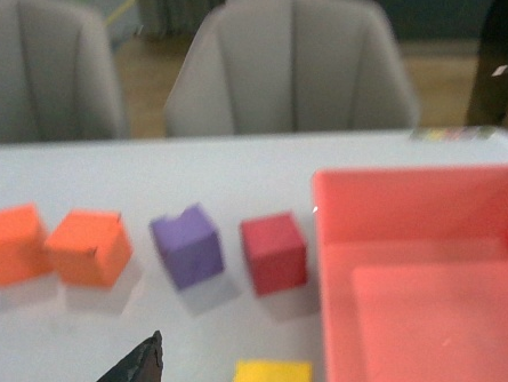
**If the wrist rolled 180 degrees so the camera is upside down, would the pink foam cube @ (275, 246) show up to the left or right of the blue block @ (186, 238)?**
Left.

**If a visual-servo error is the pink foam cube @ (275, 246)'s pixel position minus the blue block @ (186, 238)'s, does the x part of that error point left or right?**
Right.

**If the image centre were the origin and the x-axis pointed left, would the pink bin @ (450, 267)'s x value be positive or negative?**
Negative.

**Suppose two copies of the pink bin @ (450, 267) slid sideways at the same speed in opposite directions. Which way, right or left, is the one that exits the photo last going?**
Left.

